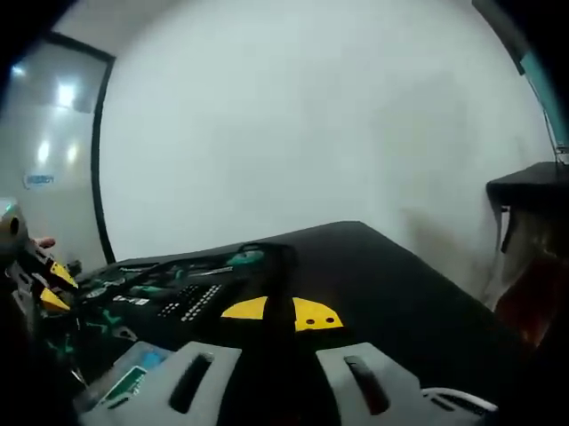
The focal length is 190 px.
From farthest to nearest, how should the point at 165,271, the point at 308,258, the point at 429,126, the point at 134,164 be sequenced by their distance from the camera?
1. the point at 134,164
2. the point at 429,126
3. the point at 165,271
4. the point at 308,258

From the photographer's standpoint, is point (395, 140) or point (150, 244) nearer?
point (395, 140)

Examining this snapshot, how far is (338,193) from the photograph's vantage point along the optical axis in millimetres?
545

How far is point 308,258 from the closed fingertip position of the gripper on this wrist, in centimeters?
15.3

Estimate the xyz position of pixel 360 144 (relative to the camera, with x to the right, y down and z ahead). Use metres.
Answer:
(0.240, -0.211, 0.514)

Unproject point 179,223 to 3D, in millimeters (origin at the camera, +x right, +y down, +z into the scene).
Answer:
(-388, 39, 633)

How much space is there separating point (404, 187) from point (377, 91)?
0.335 metres

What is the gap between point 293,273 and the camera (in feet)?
0.738

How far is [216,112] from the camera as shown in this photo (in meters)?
0.557

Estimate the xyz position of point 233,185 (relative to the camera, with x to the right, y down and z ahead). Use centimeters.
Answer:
(-15.6, -8.9, 58.4)

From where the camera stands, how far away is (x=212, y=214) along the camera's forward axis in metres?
0.608

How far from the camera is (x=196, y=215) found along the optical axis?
0.618 m

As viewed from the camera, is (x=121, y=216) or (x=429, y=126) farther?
(x=121, y=216)

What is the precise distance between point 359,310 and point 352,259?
0.118 m

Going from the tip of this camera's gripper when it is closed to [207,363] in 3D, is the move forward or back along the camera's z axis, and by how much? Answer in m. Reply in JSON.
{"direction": "back", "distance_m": 0.081}

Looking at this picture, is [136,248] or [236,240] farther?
[136,248]

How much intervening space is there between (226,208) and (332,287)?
1.610 ft

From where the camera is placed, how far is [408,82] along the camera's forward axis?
44.0 cm

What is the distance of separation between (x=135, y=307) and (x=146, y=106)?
2.835 feet

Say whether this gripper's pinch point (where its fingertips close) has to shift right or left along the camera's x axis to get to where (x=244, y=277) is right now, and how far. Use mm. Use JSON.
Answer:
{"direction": "left", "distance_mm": 62}

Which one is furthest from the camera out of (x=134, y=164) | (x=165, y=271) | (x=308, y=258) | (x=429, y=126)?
(x=134, y=164)

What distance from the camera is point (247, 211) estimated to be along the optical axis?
590 millimetres

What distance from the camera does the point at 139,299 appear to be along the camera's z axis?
0.606 feet

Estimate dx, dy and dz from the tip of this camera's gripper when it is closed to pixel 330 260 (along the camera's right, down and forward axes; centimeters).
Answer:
(5.6, 1.2, 12.5)

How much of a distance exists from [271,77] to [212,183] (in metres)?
0.417

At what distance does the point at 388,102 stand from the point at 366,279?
1.946 ft

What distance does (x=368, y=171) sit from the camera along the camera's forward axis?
0.523 m
